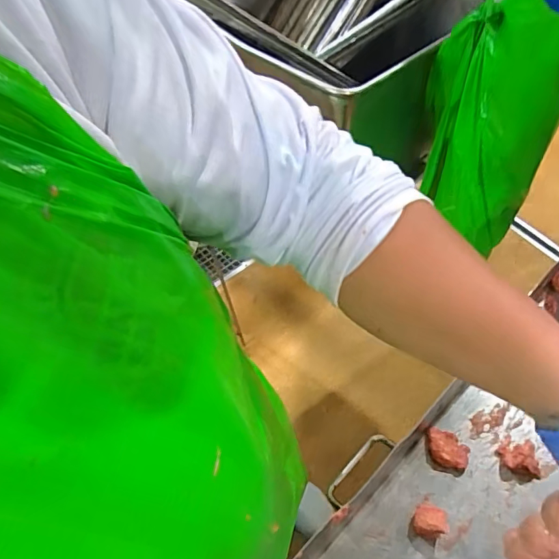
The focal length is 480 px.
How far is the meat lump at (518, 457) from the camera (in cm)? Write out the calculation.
Edges: (498, 460), (538, 460)
Actual size: about 5.6 cm
Size in the image = 538 - 498 = 40 px
Distance from the camera = focal length * actual size / size in the image = 480 * 5.6 / 40 = 67.2 cm
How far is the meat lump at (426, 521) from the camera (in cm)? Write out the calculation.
Edges: (429, 502), (429, 541)
Actual size: about 5.1 cm
Size in the image = 541 - 502 = 39 px
Distance from the camera = focal length * actual size / size in the image = 480 * 5.1 / 39 = 62.8 cm
